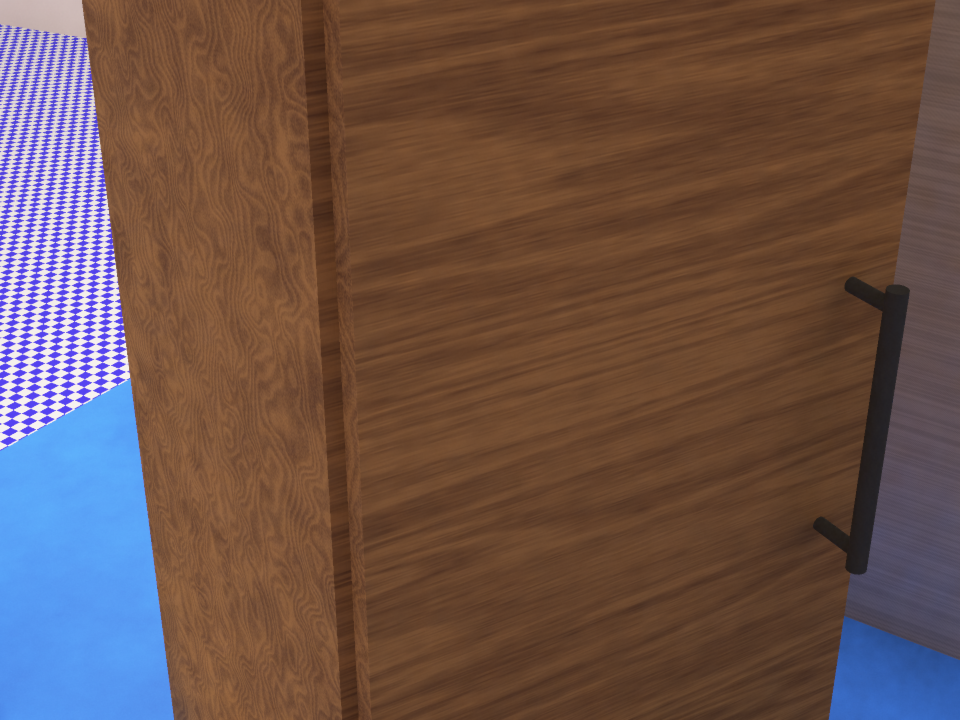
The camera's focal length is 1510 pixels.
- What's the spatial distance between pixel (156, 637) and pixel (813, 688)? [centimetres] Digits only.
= 50.0
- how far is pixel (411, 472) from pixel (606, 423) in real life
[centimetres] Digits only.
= 10.0
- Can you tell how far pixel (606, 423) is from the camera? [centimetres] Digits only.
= 68.3
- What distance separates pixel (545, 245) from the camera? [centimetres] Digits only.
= 62.1
